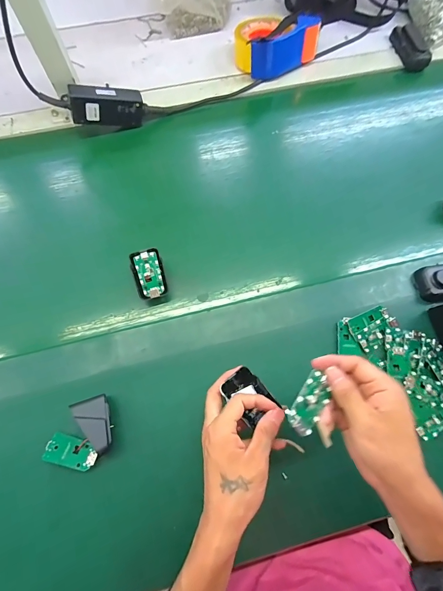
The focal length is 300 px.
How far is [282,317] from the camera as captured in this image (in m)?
0.433

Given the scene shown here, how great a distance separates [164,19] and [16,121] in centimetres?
39.0

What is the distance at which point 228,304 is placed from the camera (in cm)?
44.3

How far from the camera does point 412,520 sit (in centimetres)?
28.0

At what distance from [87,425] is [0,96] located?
2.145 ft

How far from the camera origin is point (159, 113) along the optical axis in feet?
1.825

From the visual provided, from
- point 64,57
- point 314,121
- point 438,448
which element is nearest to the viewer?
point 438,448

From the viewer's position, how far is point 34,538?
382 millimetres

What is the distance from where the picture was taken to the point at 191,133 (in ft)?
2.113

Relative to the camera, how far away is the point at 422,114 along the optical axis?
57.5 centimetres

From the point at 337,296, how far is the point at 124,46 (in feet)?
2.198

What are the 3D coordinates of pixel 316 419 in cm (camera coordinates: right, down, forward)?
(9.1, 11.9, 29.2)

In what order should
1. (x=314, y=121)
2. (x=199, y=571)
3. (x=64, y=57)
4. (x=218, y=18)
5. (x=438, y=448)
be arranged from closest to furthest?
(x=199, y=571), (x=438, y=448), (x=64, y=57), (x=314, y=121), (x=218, y=18)

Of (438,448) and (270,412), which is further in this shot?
(438,448)

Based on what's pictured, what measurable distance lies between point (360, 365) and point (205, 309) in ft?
0.702

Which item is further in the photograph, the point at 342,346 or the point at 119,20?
the point at 119,20

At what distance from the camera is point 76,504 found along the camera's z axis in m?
0.381

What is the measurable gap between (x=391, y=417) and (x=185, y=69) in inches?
27.44

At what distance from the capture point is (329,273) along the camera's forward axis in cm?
69.8

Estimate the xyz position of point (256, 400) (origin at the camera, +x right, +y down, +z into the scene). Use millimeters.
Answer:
(37, 110, 319)

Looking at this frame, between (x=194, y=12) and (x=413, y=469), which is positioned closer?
(x=413, y=469)

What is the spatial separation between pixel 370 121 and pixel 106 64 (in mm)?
532

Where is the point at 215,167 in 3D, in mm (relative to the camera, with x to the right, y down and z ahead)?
(-14, -287, 681)
